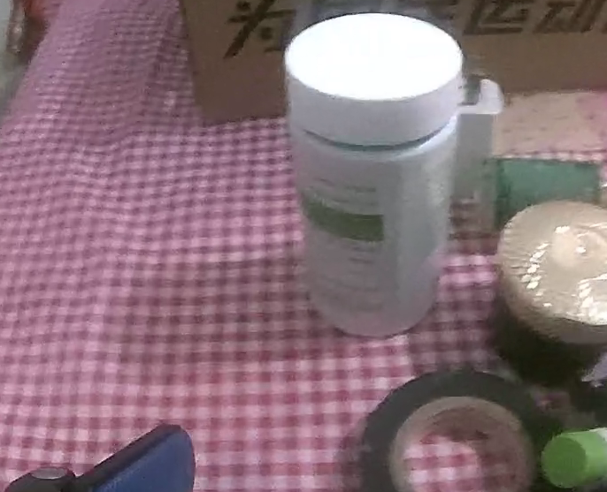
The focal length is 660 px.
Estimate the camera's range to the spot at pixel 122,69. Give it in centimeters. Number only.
37.7
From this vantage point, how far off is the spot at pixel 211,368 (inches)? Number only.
9.1
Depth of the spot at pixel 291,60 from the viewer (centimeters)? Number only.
17.6
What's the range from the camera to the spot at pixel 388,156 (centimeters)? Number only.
17.4
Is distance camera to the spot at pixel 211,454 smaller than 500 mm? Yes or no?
yes
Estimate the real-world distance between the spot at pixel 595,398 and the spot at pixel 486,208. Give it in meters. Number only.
0.096
